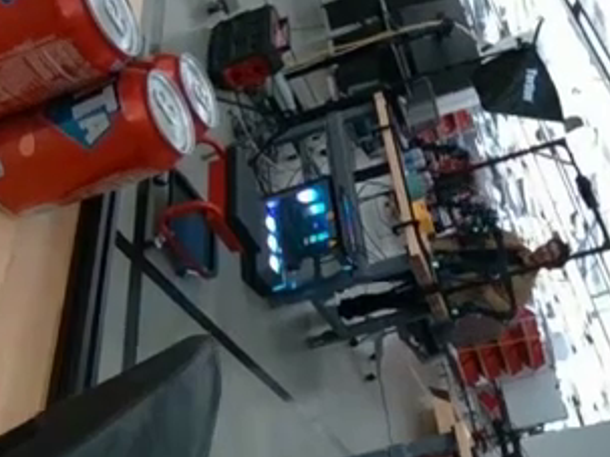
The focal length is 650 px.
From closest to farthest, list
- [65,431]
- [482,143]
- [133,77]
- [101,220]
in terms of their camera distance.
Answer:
[65,431] < [133,77] < [101,220] < [482,143]

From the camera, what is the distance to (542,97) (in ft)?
10.055

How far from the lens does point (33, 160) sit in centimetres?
41.8

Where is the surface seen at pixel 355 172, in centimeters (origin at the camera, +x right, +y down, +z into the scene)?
(28.9, -31.0, 362.4)

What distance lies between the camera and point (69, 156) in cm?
41.3

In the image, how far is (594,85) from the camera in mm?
4692

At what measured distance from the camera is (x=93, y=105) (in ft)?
1.329

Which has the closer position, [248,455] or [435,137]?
[248,455]

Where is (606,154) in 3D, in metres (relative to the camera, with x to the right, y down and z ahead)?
(2.220, -0.551, 4.595)

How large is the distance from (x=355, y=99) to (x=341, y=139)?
0.266 m

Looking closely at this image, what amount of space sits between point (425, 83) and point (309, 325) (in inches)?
61.23

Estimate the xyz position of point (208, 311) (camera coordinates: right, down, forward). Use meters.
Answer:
(-0.394, 0.348, 2.799)

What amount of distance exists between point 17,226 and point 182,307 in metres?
2.210

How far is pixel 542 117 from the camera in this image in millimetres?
3090

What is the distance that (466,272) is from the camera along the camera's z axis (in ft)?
10.291

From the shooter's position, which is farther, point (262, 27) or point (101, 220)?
point (262, 27)

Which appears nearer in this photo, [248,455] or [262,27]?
[248,455]

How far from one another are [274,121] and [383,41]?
728 millimetres

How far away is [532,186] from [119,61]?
4.252 metres

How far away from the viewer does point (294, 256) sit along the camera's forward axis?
323.2 cm

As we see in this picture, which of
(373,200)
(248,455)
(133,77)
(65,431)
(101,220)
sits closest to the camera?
(65,431)

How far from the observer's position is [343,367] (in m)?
4.320

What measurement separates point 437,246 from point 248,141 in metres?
1.157
